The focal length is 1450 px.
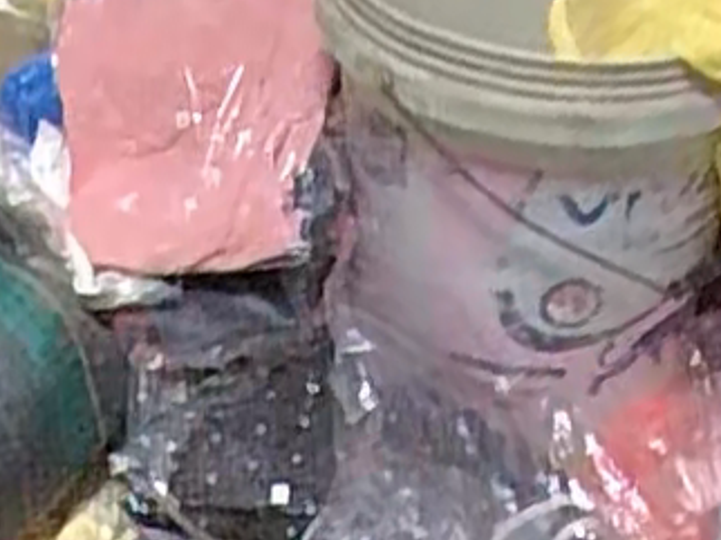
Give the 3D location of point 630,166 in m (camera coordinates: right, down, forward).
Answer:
(0.163, -0.062, 0.876)

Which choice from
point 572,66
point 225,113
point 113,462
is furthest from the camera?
point 225,113

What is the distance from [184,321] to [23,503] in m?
0.168

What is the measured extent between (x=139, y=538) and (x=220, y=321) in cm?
15.7

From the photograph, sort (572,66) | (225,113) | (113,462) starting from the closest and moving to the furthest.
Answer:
(572,66) → (113,462) → (225,113)

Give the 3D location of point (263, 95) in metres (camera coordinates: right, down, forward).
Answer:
(-0.069, -0.124, 1.038)

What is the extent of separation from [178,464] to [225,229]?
0.165 meters

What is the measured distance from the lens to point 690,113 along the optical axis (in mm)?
850

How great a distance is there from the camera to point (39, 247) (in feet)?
3.203

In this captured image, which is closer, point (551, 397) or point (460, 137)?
point (460, 137)

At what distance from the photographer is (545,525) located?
924 millimetres

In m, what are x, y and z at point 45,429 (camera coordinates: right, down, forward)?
(-0.198, 0.100, 0.920)

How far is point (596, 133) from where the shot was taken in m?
0.870

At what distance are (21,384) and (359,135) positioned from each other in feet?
0.853

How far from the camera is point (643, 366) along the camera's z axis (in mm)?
1008

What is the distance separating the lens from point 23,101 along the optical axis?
1.084 meters

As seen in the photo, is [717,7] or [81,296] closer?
[717,7]

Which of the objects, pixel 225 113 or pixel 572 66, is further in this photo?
pixel 225 113

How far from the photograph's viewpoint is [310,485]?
2.959 ft

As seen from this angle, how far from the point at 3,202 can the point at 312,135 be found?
0.688 ft

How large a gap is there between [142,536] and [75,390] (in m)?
0.122

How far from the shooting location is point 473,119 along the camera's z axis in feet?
2.886

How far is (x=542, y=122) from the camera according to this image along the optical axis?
87.1 cm
